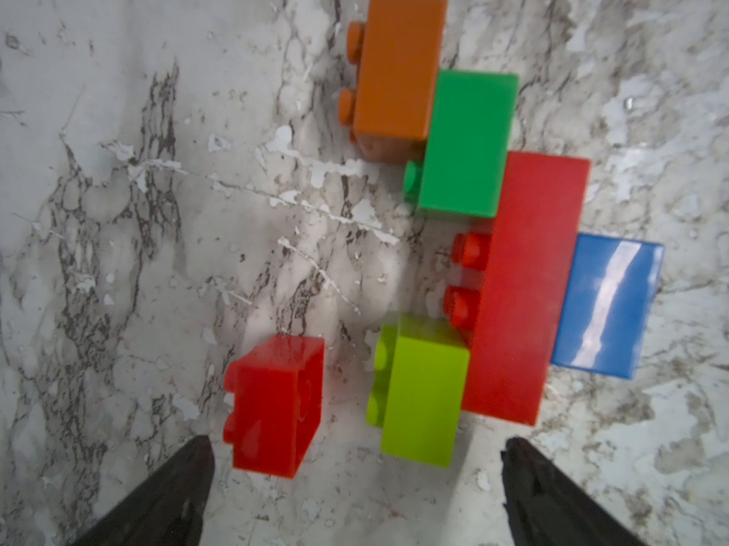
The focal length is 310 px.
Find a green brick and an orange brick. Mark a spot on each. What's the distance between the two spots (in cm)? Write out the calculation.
Green brick: pixel (482, 130), depth ≈ 7.4 cm
Orange brick: pixel (392, 45), depth ≈ 7.7 cm
Offset across the image ≈ 2.9 cm
Depth offset = 7.7 - 7.4 = 0.3 cm
Distance = √(offset across the image² + depth offset²) = √(2.9² + 0.3²) = 2.9 cm
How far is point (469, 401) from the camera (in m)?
0.083
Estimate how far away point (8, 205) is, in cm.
13.6
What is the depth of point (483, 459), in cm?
11.4
